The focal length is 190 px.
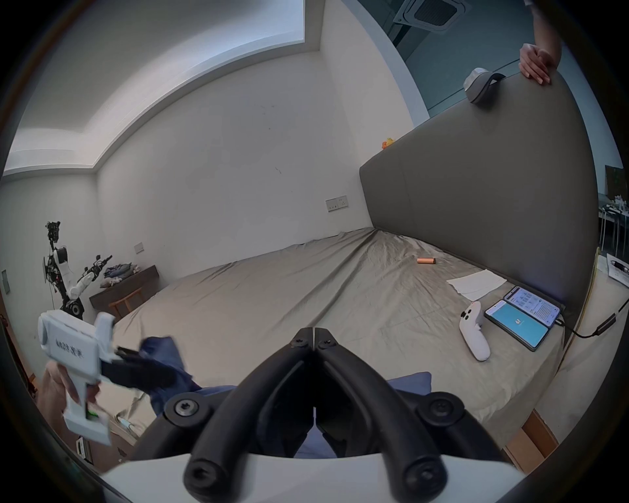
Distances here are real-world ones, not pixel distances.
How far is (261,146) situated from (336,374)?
1.64 meters

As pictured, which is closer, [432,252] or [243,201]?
[432,252]

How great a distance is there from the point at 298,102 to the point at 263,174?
0.72 m

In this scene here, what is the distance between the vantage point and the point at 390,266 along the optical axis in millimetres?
676

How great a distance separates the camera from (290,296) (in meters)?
0.67

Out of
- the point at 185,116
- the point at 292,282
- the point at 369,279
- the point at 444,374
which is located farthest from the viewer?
the point at 185,116

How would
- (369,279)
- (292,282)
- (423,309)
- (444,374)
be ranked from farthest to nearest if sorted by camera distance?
(292,282) > (369,279) > (423,309) > (444,374)

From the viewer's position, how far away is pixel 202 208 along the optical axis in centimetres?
143.6

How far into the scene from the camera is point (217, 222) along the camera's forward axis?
1475 mm

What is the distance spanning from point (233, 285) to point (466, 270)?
1.07 metres

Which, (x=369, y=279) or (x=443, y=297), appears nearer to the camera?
(x=443, y=297)

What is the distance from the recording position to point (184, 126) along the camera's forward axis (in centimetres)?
122.5

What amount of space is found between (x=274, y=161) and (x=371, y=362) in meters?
1.50

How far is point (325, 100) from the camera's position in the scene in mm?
1263

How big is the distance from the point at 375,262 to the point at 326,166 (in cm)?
100.1

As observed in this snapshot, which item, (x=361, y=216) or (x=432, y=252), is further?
(x=361, y=216)

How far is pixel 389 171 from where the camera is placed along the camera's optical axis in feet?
2.85

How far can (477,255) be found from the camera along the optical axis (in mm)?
432

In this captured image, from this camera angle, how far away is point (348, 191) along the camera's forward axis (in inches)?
57.74

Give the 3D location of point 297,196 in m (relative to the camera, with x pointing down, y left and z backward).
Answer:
(-0.446, 0.141, -1.464)

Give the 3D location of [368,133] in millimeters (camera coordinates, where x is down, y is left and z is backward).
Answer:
(-807, -367, -1066)

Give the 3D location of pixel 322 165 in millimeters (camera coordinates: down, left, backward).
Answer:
(-702, -61, -1410)

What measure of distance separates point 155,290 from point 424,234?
2.46m
